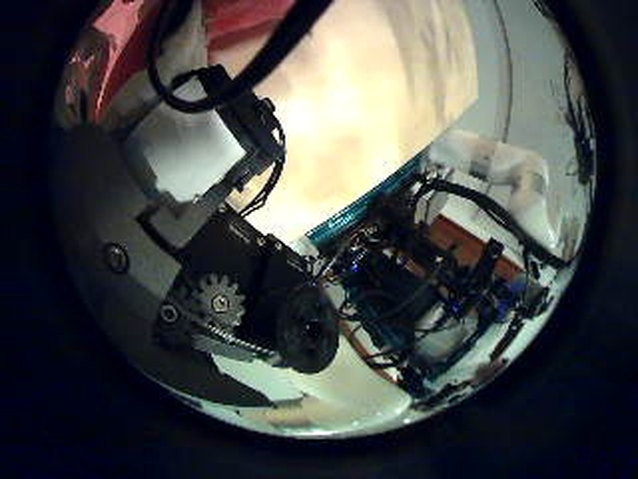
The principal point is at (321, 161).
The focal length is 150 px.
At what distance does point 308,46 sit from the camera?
109 millimetres

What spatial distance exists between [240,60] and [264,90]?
31 millimetres

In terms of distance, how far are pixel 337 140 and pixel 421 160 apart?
29.7 centimetres

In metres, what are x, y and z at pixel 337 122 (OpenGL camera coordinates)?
(0.017, 0.039, -0.149)

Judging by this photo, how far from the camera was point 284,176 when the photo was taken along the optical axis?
0.142 m

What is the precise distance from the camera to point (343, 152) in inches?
6.51

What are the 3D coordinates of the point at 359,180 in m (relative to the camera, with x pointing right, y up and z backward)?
(0.051, -0.025, -0.194)

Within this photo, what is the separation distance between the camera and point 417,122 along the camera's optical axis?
21.4 cm

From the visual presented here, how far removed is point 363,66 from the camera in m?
0.139

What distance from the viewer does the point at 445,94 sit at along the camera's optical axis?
0.236 metres

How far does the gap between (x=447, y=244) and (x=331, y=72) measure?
1.622 m

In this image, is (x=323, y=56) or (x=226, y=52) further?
(x=323, y=56)

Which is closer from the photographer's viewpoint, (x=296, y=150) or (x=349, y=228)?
(x=296, y=150)

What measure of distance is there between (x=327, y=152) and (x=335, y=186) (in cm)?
4.6

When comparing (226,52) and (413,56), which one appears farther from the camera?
(413,56)

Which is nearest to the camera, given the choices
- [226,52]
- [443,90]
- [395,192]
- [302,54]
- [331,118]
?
[226,52]

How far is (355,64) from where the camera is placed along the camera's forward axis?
13.4 cm

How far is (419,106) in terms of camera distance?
20.4 cm

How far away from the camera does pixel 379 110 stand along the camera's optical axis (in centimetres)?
16.9

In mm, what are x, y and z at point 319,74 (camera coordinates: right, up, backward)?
(-1, 77, -123)

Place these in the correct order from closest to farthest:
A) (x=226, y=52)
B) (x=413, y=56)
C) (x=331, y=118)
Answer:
(x=226, y=52) < (x=331, y=118) < (x=413, y=56)

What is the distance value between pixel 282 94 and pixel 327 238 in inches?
10.77

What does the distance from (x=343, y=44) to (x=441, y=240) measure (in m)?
1.628
